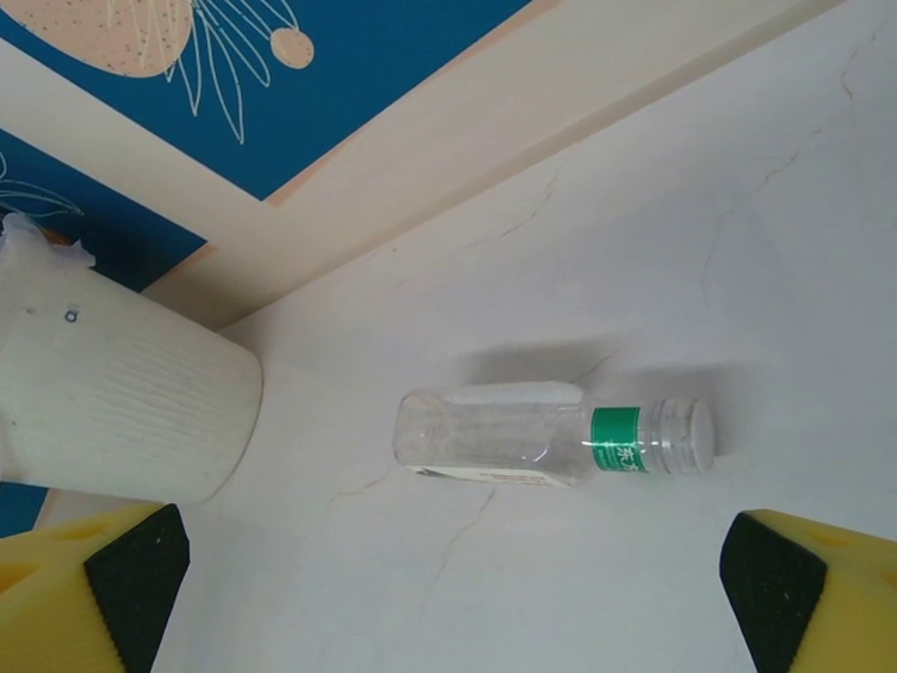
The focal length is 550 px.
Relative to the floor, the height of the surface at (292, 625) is 0 mm.
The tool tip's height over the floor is 248 mm.
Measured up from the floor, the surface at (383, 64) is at 158 mm.
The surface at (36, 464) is 197 mm above the floor.
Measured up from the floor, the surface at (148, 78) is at 278 mm.
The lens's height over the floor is 322 mm.
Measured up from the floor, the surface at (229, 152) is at 187 mm.
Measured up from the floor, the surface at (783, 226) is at 0 mm.
